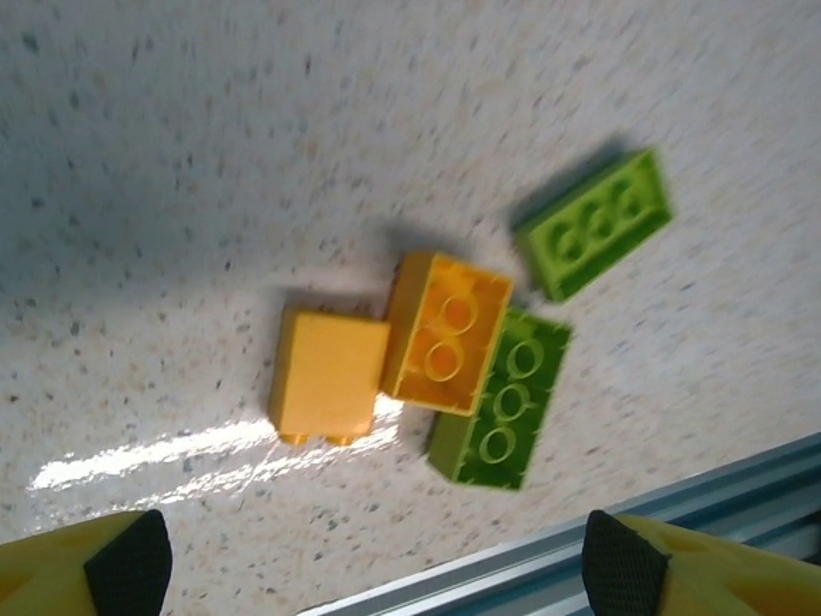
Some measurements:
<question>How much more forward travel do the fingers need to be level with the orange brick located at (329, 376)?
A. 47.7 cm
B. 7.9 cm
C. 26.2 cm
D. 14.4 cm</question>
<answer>B</answer>
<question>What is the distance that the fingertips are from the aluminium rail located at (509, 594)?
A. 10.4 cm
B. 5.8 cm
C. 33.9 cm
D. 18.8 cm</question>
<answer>D</answer>
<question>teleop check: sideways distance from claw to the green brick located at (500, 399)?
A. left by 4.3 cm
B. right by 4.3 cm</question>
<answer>B</answer>
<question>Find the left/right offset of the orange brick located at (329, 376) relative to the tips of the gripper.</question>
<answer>left by 1.5 cm</answer>
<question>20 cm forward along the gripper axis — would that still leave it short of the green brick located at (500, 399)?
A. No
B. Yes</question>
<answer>A</answer>
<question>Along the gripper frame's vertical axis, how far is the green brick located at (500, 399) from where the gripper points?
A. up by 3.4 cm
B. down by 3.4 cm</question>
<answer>B</answer>
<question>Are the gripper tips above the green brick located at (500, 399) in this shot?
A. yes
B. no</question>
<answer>B</answer>
